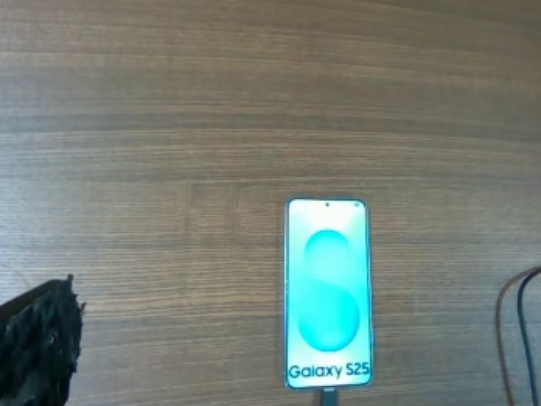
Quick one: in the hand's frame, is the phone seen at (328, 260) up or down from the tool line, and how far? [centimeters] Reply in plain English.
In the gripper's frame, the vertical correction needed to align with the phone seen at (328, 260) is 20.4 cm down.
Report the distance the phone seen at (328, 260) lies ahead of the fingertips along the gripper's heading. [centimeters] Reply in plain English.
In the pointing direction, the distance still to close between the jaws and the phone seen at (328, 260) is 25.4 cm.
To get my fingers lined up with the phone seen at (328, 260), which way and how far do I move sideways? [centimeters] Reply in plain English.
Taken left-right from the claw, the phone seen at (328, 260) is located 0.4 cm right.
